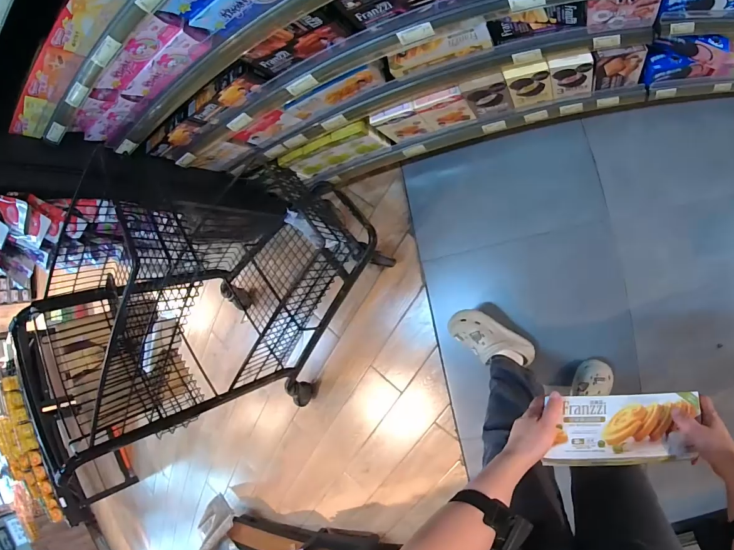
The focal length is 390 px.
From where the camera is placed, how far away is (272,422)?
165.3cm

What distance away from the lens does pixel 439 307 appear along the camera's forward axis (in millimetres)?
1265

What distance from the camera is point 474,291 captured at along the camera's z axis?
119.3 cm

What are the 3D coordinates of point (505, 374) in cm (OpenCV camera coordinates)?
(35.7, 26.3, 93.8)

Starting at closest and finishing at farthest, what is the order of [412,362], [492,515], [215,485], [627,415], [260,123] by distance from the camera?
1. [492,515]
2. [627,415]
3. [260,123]
4. [412,362]
5. [215,485]

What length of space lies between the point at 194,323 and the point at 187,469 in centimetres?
107.0

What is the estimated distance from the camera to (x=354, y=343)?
1433mm

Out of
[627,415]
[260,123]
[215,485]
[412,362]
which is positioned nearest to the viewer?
[627,415]

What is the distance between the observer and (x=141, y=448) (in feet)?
8.434

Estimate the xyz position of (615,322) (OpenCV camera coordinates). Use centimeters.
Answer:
(74.2, 13.8, 97.9)

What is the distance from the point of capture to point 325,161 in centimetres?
118.2

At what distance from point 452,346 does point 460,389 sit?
0.152 m

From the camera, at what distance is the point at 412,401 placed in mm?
1315

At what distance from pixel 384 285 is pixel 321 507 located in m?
1.116

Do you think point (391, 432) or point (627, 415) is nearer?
point (627, 415)

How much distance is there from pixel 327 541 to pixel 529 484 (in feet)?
3.983

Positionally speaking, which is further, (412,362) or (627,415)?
(412,362)

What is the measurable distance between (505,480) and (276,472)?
160.4 centimetres

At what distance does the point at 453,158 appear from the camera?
1.217 meters

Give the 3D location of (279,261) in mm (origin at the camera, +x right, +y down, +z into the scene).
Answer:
(-284, -44, 1223)

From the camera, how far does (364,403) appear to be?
1.421 meters

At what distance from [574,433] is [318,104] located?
0.890 m

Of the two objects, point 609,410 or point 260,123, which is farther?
point 260,123
